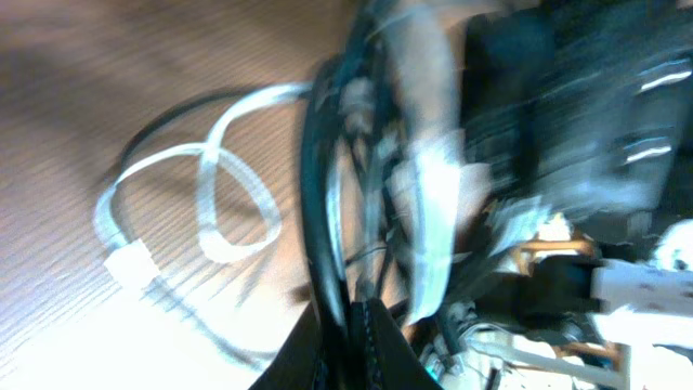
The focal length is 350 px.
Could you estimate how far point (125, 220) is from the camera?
20.5 centimetres

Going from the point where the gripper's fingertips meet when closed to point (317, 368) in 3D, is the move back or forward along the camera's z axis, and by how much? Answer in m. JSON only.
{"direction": "back", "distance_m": 0.036}

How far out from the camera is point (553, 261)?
36.7 centimetres

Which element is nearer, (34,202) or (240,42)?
(34,202)

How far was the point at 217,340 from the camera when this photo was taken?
239 millimetres

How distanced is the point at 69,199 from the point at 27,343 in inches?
2.88

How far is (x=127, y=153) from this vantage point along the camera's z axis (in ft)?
0.684

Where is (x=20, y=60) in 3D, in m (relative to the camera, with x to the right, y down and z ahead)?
(-0.168, -0.069, 0.177)

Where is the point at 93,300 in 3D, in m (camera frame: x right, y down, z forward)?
(-0.141, 0.058, 0.192)

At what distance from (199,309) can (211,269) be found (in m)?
0.027

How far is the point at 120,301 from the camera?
0.658ft

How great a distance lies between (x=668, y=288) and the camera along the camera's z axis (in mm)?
295

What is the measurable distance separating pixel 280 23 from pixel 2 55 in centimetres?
18.5

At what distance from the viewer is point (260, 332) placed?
0.263 m

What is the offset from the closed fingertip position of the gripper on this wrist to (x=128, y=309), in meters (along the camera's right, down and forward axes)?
(-0.128, 0.033, 0.108)

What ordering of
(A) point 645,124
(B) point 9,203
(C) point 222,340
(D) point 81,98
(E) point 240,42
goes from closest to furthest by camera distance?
(A) point 645,124, (B) point 9,203, (D) point 81,98, (C) point 222,340, (E) point 240,42

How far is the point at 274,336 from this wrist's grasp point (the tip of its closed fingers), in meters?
0.200

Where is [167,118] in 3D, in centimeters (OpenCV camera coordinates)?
(-11.8, -5.0, 22.6)

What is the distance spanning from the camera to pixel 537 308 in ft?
1.155

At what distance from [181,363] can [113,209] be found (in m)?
0.105

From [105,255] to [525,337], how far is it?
0.390 metres

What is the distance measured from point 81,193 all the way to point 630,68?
0.245 meters

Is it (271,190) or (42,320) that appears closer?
(42,320)

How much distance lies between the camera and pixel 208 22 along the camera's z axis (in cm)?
25.0

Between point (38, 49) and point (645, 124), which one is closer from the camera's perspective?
point (645, 124)

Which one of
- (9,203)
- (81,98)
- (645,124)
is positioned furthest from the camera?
(81,98)

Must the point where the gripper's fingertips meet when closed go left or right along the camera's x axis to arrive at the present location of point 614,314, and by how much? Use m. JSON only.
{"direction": "right", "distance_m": 0.233}
